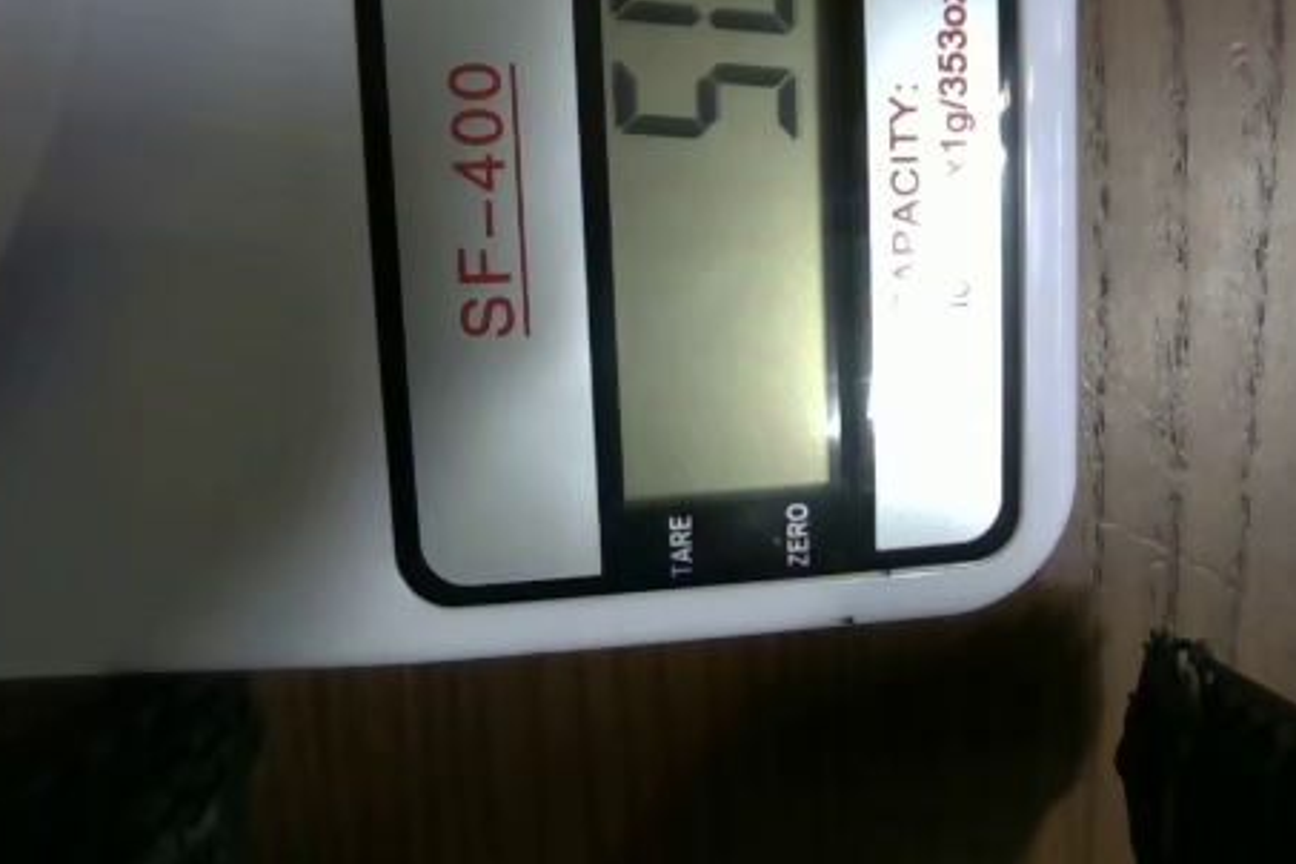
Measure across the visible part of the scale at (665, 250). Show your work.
True span ≈ 9.2 cm
Edges: (8, 272), (1075, 260)
Apparent span = √((1075 − 8)² + (272 − 260)²) = 1067 px
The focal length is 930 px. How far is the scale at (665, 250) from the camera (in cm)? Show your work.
Depth = focal length × true span ÷ apparent span = 930 × 9.2 ÷ 1067 = 8.0 cm
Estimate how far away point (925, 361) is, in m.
0.09
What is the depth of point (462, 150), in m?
0.08
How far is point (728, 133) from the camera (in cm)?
8.1
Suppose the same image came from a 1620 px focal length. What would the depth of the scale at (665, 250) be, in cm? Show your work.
Depth = focal length × true span ÷ apparent span = 1620 × 9.2 ÷ 1067 = 14.0 cm
